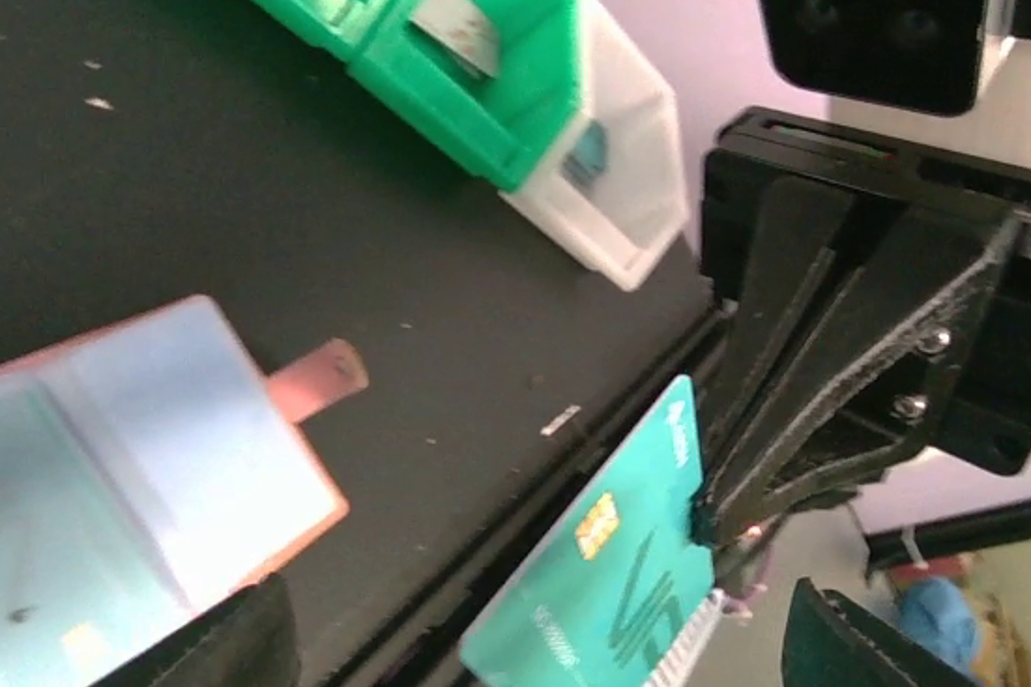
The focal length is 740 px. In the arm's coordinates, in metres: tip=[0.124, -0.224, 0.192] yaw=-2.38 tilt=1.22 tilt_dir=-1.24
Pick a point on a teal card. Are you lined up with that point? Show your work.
Teal card: pixel (569, 637)
Spot straight below the gripper: (468, 639)
Offset right in the picture ≈ 0.027 m
Offset up in the picture ≈ 0.005 m
Picture right, in the arm's axes = (cos(yaw), sin(yaw)) = (cos(-2.38), sin(-2.38)) = (-0.724, -0.690)
Picture up, in the arm's axes = (-sin(yaw), cos(yaw)) = (0.690, -0.724)
Move = offset right × picture right + offset up × picture up = 0.027 × (-0.724, -0.690) + 0.005 × (0.690, -0.724) = (-0.016, -0.022) m
New position = tip + move = (0.124, -0.224) + (-0.016, -0.022) = (0.108, -0.246) m
Length of the move = √((-0.016)² + (-0.022)²) = 0.027 m
Lined up (within 0.02 m)? 0.027 ≥ 0.02, so no
